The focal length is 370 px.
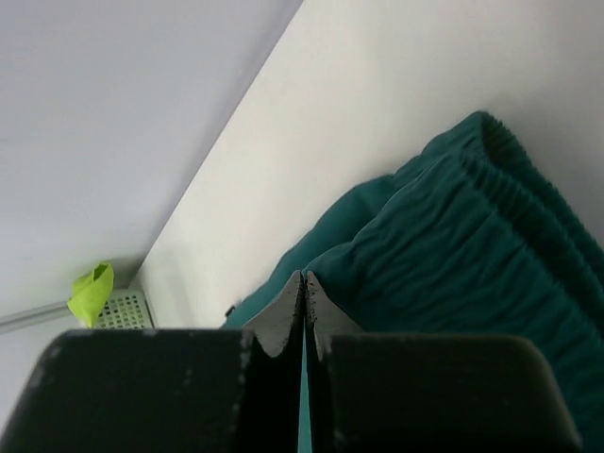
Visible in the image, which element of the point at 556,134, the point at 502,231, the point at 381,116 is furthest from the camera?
the point at 381,116

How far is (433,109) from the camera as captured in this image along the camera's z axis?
21.9 cm

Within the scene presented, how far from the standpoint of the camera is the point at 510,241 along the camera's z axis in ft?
0.399

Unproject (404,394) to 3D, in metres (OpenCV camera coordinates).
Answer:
(0.009, 0.014, 0.032)

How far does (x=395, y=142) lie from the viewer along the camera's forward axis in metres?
0.244

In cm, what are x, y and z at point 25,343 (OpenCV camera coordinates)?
(-53.0, 20.9, 71.4)

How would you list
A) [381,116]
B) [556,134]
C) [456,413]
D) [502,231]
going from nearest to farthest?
[456,413] → [502,231] → [556,134] → [381,116]

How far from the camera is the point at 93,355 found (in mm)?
33

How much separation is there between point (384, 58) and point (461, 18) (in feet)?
0.176

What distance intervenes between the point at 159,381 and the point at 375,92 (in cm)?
25.3

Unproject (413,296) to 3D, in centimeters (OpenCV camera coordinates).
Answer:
(4.0, 2.2, 13.2)

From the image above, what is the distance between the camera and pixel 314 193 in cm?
31.7

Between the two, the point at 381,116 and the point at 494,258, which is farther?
the point at 381,116

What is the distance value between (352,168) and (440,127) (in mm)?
77

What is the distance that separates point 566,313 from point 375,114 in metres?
0.178

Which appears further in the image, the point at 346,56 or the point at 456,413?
the point at 346,56

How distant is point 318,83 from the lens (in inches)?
11.53

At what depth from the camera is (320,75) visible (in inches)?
11.42

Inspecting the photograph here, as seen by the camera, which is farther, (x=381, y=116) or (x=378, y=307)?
(x=381, y=116)

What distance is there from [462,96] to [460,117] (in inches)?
0.44

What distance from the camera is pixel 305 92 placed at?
30.8 cm

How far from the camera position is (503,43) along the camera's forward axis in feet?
0.602
